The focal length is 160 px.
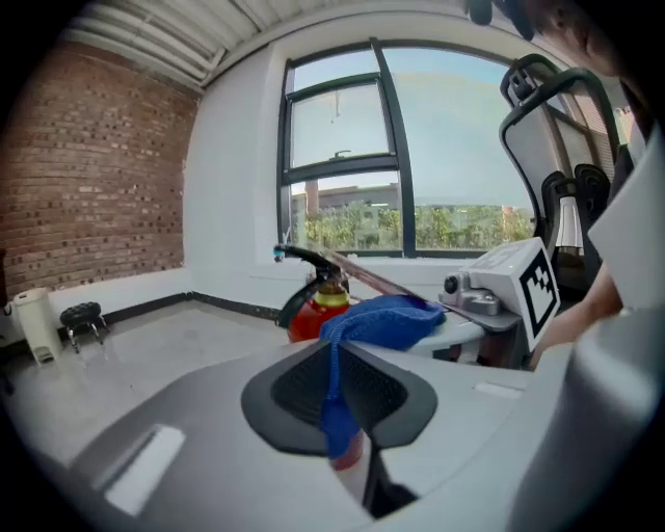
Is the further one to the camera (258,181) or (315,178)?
(315,178)

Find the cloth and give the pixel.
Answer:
(336, 400)

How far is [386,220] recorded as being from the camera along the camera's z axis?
104.0cm

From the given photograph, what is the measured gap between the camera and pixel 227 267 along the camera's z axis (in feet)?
3.523

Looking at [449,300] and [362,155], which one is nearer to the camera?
[449,300]

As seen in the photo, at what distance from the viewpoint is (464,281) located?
0.415 ft

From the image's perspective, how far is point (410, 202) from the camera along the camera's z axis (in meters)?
0.874

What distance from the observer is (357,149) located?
991 mm

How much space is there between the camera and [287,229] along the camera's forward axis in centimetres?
123.2

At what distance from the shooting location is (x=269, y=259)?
1.023m

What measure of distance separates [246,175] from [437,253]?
4.506ft

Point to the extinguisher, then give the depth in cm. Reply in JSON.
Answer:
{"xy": [309, 318], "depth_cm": 17.9}

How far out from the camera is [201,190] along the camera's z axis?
1.113 metres

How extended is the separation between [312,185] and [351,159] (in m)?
0.368

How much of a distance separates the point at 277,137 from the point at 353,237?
105.9 cm

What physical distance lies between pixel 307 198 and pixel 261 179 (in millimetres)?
382

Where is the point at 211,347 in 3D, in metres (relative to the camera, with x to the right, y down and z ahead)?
(-0.620, 0.446, 0.648)

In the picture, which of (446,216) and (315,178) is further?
(315,178)

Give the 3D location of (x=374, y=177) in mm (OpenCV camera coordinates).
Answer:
(320, -614, 1024)
